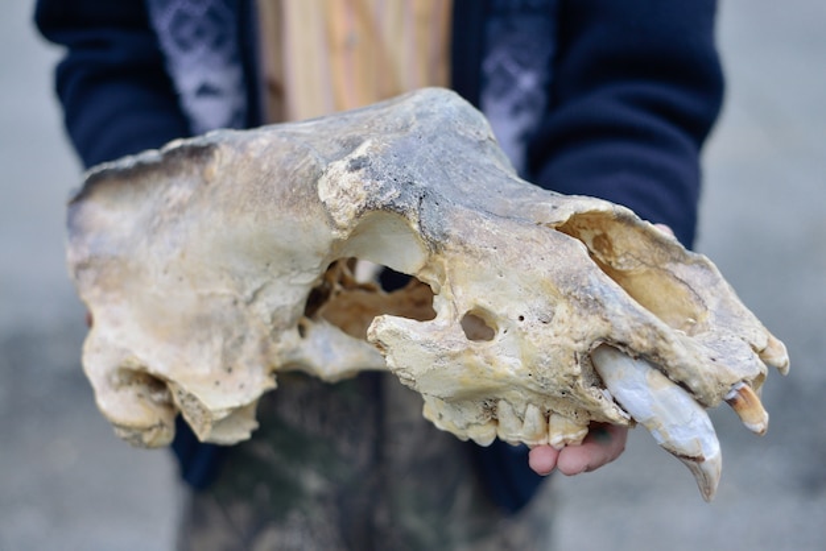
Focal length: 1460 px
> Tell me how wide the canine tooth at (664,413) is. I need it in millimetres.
29
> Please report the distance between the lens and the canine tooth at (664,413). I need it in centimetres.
77.6
